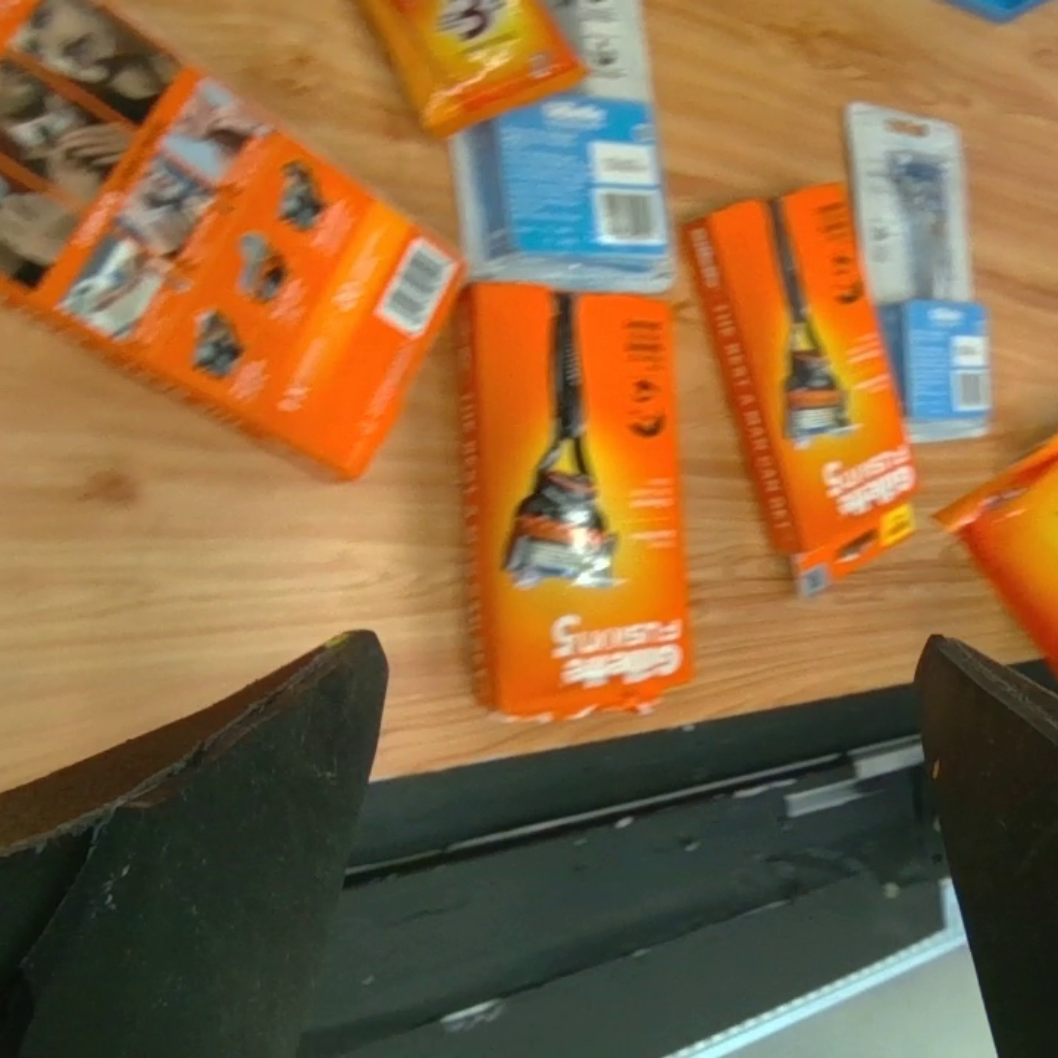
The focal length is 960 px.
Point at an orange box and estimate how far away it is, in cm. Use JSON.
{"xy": [566, 354], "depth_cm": 40.3}
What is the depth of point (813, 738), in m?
0.53
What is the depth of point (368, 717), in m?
0.14
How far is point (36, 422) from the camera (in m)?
0.31
